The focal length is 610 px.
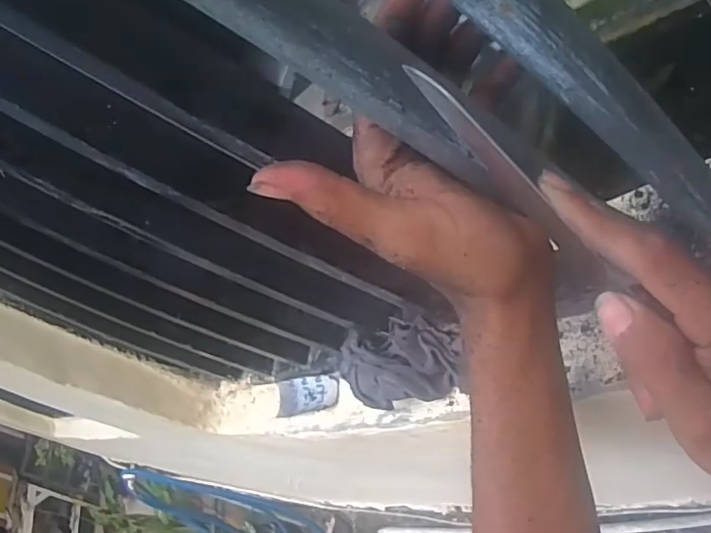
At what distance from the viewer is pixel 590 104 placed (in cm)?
19.5

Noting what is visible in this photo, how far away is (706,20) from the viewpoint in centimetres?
121.8

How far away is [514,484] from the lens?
28.1cm

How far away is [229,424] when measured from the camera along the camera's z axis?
2.202ft

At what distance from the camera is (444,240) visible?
8.65 inches

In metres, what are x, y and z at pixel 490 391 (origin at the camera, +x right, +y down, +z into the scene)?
(0.060, 0.057, 0.266)

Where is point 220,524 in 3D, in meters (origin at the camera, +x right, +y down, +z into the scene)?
(-0.687, 1.179, 2.601)

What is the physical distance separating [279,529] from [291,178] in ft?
8.904

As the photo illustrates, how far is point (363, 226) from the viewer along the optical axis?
0.218 meters

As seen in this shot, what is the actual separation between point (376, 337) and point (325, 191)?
24.0 cm

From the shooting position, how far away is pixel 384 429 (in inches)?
18.81

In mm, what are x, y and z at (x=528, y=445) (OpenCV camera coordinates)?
(80, 87, 273)

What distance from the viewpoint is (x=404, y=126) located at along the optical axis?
226mm

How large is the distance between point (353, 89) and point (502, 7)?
0.213ft

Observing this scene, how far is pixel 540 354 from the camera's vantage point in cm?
26.3
